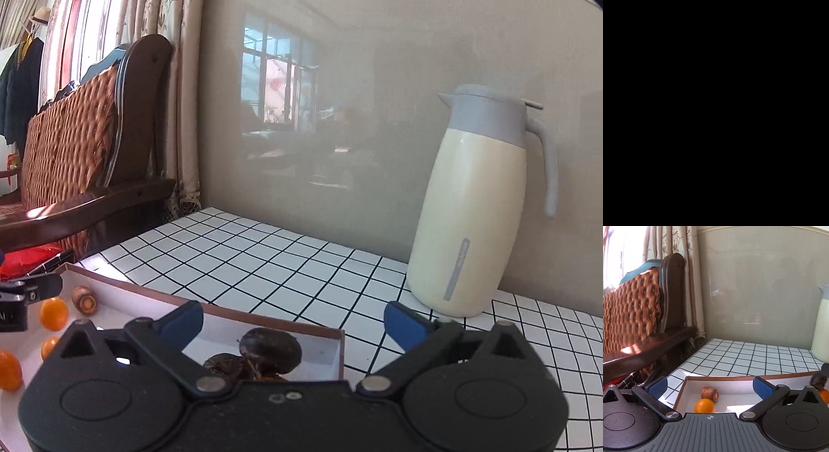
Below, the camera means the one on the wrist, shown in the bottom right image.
In this image, the depth of the table at column 745, row 358 is roughly 16.1 inches.
Out of the dark wooden sofa at column 632, row 323 and the shallow white box at column 745, row 388, the one further from the camera is the dark wooden sofa.
The round orange fruit at column 704, row 406 is at a depth of 7.0 inches.
Measured point to point, the dark wooden sofa at column 632, row 323 and the surface at column 685, row 307 are 10.0 inches apart.
Weighing the surface at column 685, row 307 against the surface at column 650, row 284 for camera distance, the nearer is the surface at column 650, row 284.
The surface at column 696, row 362 sits 15.3 inches from the camera.
Of the surface at column 787, row 399 and the surface at column 626, row 293, the lower depth value goes to the surface at column 787, row 399.
The depth of the surface at column 698, row 289 is 21.6 inches.
